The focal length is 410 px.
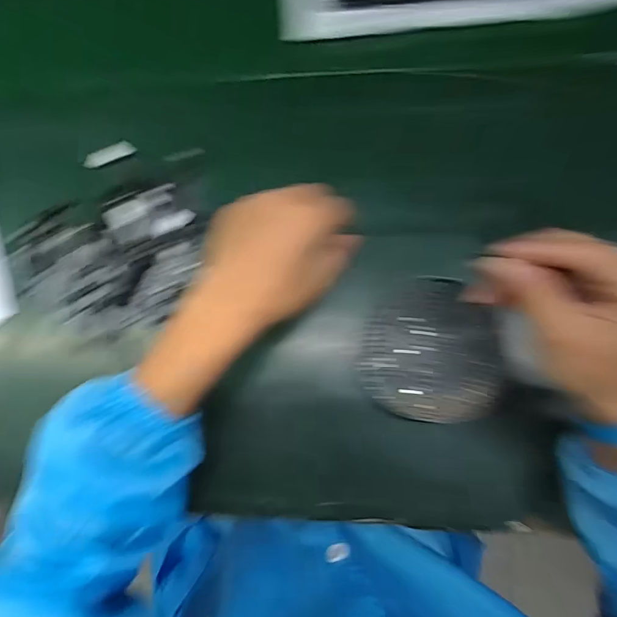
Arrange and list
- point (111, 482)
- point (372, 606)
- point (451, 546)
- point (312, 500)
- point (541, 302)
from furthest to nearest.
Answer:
point (451, 546)
point (312, 500)
point (372, 606)
point (541, 302)
point (111, 482)

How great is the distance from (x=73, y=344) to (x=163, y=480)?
0.586 feet

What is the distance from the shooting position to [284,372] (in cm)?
35.3

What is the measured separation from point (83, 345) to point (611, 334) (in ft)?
1.217

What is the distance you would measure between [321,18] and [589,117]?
24.4 cm

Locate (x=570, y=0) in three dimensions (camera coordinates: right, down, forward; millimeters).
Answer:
(214, -252, 397)

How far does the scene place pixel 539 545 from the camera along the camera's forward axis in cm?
44.6

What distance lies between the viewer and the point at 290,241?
255 millimetres

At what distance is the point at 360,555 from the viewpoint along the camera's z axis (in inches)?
13.44

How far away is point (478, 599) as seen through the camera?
29.6cm

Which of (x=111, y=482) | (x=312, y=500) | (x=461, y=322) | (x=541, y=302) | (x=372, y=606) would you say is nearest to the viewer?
(x=111, y=482)

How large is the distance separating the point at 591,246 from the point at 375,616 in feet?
0.863

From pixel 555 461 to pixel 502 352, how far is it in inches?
3.66

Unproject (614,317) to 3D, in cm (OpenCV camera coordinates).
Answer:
(15.1, 0.7, 22.1)

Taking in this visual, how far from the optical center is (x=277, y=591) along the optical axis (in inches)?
11.83

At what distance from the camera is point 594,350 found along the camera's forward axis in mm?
237

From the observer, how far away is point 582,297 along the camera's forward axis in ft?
0.762

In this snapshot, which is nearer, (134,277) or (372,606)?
(372,606)

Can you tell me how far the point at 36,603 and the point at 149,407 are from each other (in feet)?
0.382

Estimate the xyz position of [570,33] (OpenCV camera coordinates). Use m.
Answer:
(0.210, -0.220, 0.387)

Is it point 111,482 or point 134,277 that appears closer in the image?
point 111,482

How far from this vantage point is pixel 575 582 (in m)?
0.413

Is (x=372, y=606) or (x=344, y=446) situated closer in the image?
(x=372, y=606)
